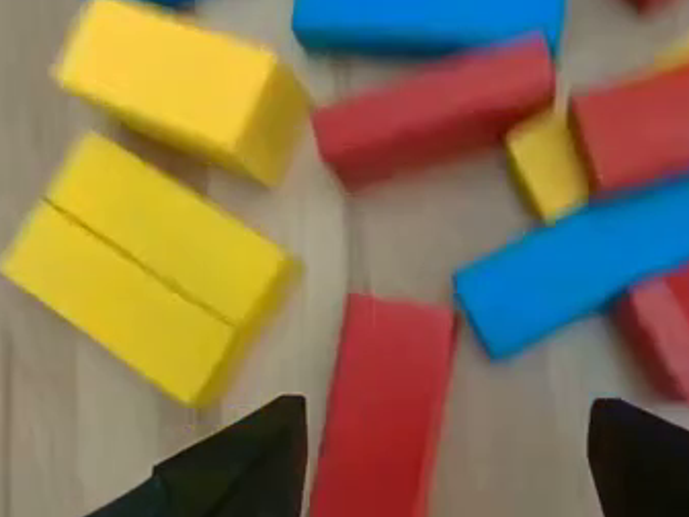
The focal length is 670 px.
Operator: am I lined up on the red block at (376, 468) to within 0.02 metres
Robot: No
Operator: What's the approach distance from the fingertips to the red block at (376, 468), in meters?
Robot: 0.049 metres
